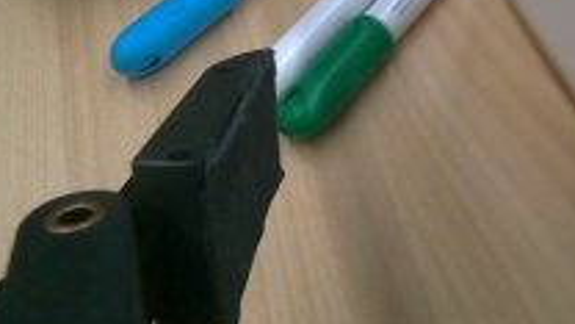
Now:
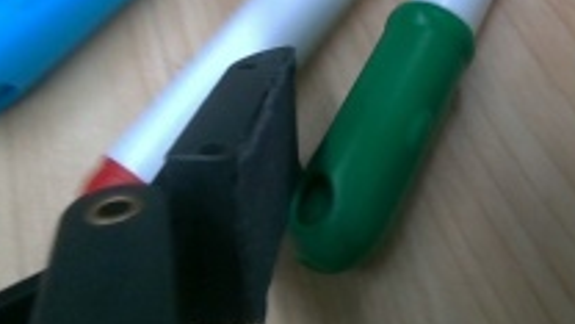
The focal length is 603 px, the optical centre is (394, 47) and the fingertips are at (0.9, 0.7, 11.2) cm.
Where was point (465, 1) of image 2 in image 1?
[393, 20]
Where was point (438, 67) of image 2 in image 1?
[369, 50]
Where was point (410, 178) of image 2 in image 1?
[343, 100]
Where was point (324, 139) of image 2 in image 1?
[304, 78]
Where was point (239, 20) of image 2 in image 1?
[285, 37]
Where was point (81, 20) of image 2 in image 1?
[197, 25]
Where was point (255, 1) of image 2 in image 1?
[295, 26]
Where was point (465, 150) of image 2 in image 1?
[390, 103]
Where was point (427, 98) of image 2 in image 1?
[360, 65]
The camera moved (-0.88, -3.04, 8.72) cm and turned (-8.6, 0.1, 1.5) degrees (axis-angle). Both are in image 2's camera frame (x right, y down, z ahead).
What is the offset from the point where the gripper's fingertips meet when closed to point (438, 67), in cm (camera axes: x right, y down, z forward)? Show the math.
Same point in image 1: (369, 50)
Lens distortion: small
Without the rotation = (369, 50) rotated by (8.6, -0.1, -1.5) degrees = (367, -40)
Parallax in y = -40 − 67 = -107 px
Pixels from centre = -40 − 47 = -87 px
Depth = (focal length × move down − pixels from centre × move ahead) / parallax = (603 × (-3.04) − (-87) × 8.72) / (-107) = (-1833.12 − (-758.64)) / (-107) = -1074.48 / (-107) = 10.0 cm
Right of the camera = (x − centre x) × depth / focal length = (438 − 394) × 10.0 / 603 = 0.7 cm
Down from the camera = (y − centre y) × depth / focal length = (67 − 47) × 10.0 / 603 = 0.3 cm
From the fingertips = (right, down, depth) − fingertips = (0.7, 0.3, 10.0) − (0.9, 0.7, 11.2) = (-0.2, -0.4, -1.2) cm
Between the fingers? yes
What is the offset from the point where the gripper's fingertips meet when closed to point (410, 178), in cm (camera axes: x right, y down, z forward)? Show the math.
Same point in image 1: (343, 100)
Lens distortion: small
Without the rotation = (343, 100) rotated by (8.6, -0.1, -1.5) degrees = (342, 11)
Parallax in y = 11 − 178 = -167 px
Pixels from centre = 11 − 47 = -36 px
Depth = (focal length × move down − pixels from centre × move ahead) / parallax = (603 × (-3.04) − (-36) × 8.72) / (-167) = (-1833.12 − (-313.92)) / (-167) = -1519.2 / (-167) = 9.1 cm
Right of the camera = (x − centre x) × depth / focal length = (410 − 394) × 9.1 / 603 = 0.2 cm
Down from the camera = (y − centre y) × depth / focal length = (178 − 47) × 9.1 / 603 = 2.0 cm
From the fingertips = (right, down, depth) − fingertips = (0.2, 2.0, 9.1) − (0.9, 0.7, 11.2) = (-0.7, 1.3, -2.1) cm
Between the fingers? yes
